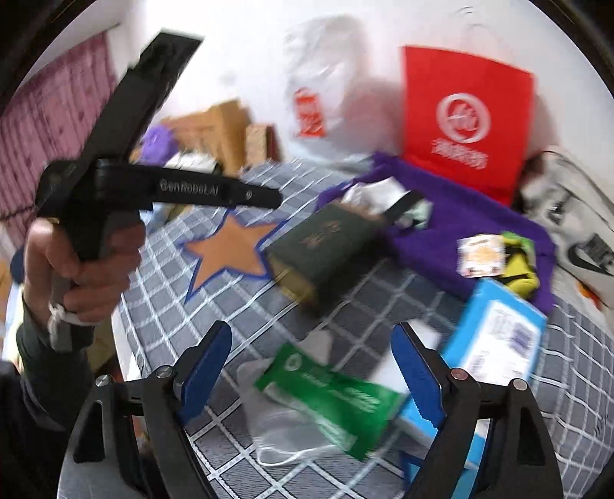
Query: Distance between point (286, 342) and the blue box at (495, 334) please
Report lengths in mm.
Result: 200
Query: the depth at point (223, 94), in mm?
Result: 828
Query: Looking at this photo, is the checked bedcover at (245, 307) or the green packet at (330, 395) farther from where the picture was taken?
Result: checked bedcover
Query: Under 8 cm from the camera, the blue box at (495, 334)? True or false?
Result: false
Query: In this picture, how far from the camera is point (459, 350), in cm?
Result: 14.9
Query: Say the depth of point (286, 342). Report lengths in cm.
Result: 23.3
